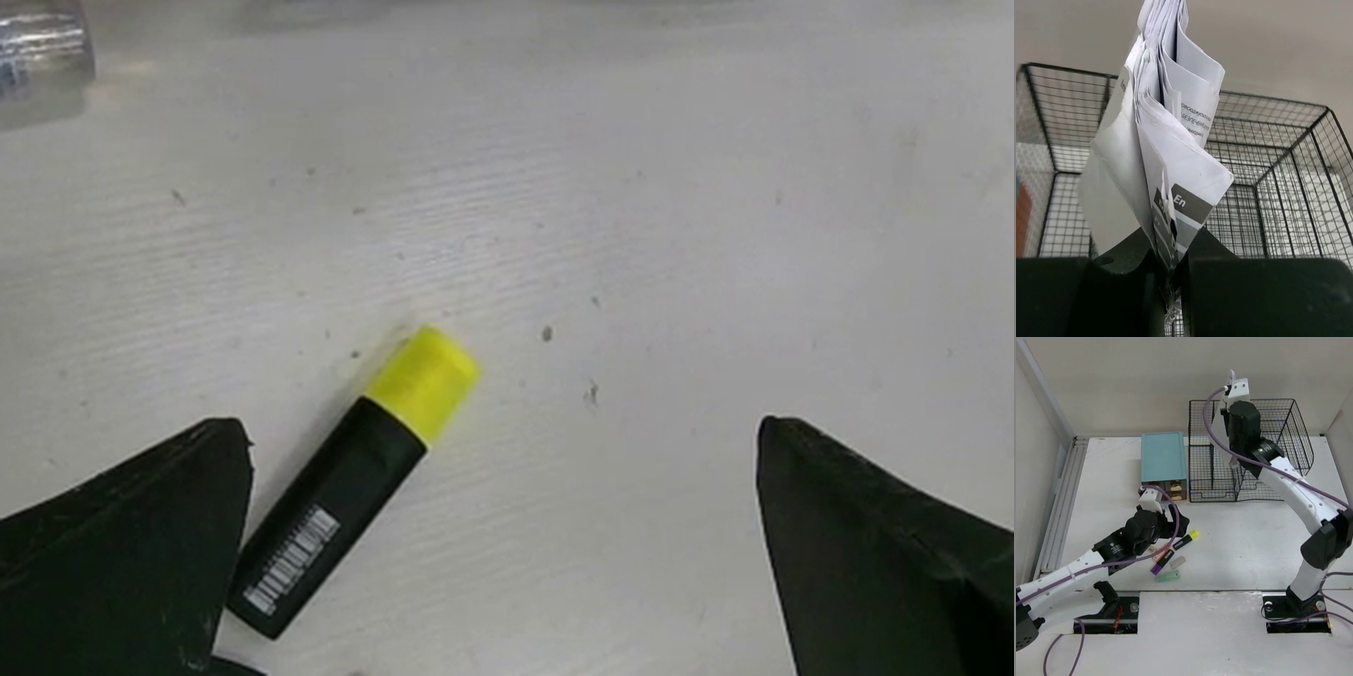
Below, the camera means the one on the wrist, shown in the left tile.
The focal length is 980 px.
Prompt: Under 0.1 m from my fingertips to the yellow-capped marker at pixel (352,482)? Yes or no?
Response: no

